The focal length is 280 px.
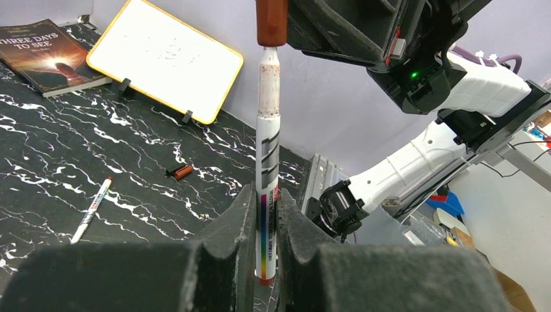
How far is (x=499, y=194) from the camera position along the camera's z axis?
2168mm

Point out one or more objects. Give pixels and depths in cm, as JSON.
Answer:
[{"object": "reddish-brown pen cap", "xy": [271, 22], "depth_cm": 9.6}, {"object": "book", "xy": [41, 54], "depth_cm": 57.0}, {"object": "pens", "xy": [268, 163], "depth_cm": 12.2}, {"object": "yellow-framed whiteboard", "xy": [166, 58], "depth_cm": 65.0}]

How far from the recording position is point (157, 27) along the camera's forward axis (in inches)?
25.86

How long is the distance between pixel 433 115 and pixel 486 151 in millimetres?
265

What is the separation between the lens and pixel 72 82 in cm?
56.0

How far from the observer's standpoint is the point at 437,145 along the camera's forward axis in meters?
0.46

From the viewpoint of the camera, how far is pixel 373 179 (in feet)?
1.65

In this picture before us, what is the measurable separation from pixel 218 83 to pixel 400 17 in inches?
22.86

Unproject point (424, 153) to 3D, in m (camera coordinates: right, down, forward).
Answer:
(0.258, -0.009, 0.467)

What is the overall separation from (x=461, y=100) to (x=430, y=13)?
156 mm

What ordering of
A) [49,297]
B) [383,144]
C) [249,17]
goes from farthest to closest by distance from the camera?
[383,144], [249,17], [49,297]

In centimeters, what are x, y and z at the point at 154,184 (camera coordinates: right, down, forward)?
(-20.8, 4.6, 50.5)

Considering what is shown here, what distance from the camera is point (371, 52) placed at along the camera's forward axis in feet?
0.45

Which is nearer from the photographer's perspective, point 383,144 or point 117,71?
point 117,71

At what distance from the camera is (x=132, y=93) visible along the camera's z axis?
2.094 feet

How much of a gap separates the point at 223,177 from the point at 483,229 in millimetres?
2407

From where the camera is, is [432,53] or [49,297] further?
[432,53]

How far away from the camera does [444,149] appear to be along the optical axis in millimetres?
452
